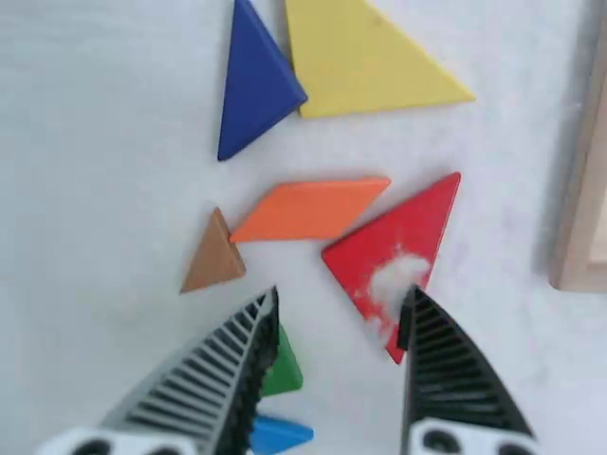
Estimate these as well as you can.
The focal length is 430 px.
<question>What is the depth value of the point at <43, 283>, in centimeters? Round it.</question>
<answer>22</answer>
<question>What is the distance between the camera and the point at <148, 80>, in centimeters? Round it.</question>
<answer>18</answer>
<question>How far does the camera sit from the point at <578, 301>, in centimeters? Round it.</question>
<answer>19</answer>
<question>How far is the point at <192, 62> from me, looking through this camera, in centimeters? Round it.</question>
<answer>18</answer>
